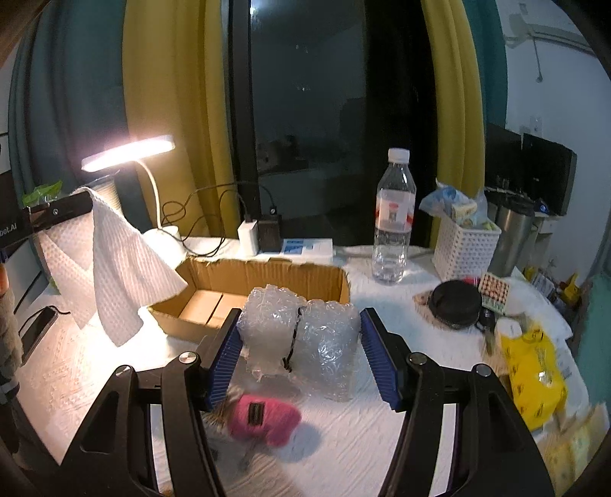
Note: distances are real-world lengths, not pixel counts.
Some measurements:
Distance from the spot at (237, 384) to the spot at (309, 387)?
=> 19.0 cm
Say the depth of the spot at (412, 420).
=> 4.5 cm
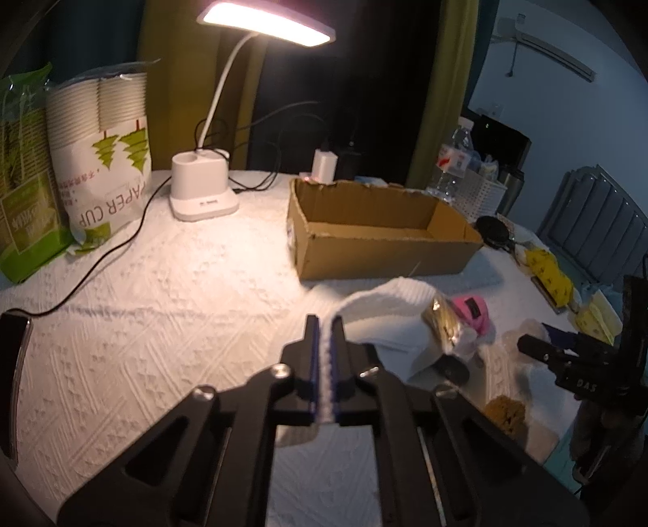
Distance from the spot at (314, 359) to the spot at (205, 176)?
=> 33.4 cm
Say the depth of the spot at (478, 252).
=> 41.6 cm
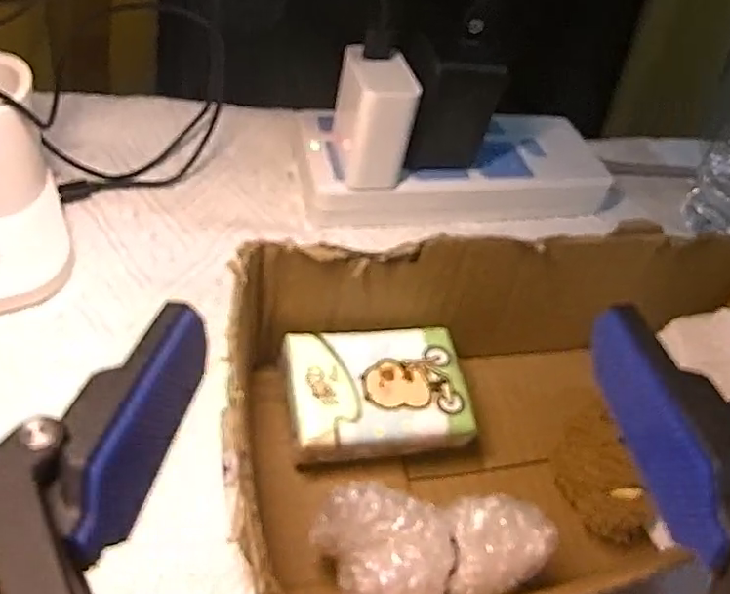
Distance from the spot at (663, 79) to the spot at (409, 417)?
=> 92.8 cm
Say the depth of the spot at (674, 71).
=> 88.1 cm
